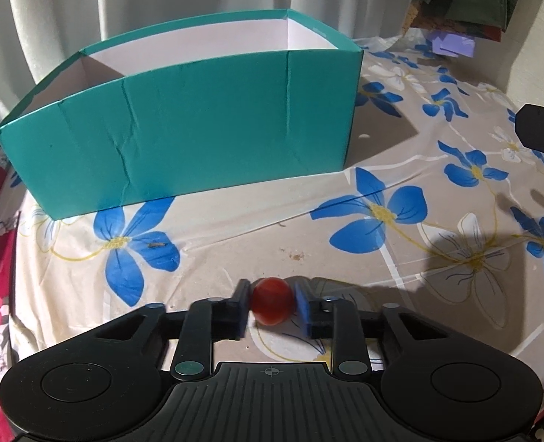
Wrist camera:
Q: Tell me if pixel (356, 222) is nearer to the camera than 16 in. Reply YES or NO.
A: YES.
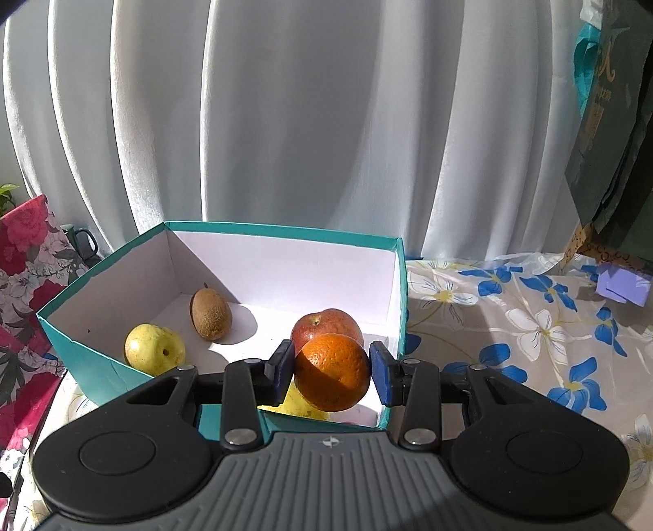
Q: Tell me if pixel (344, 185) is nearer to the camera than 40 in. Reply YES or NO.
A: YES.
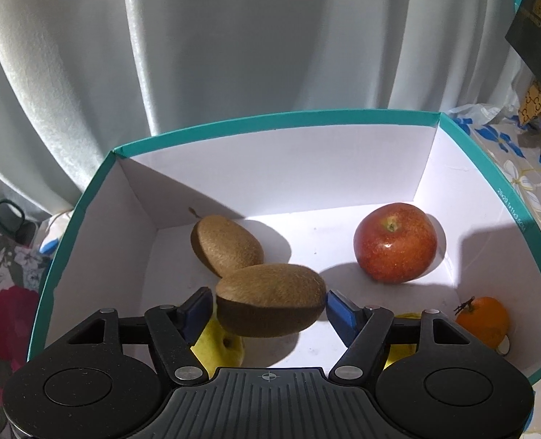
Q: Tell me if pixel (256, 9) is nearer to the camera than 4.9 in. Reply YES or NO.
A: NO.
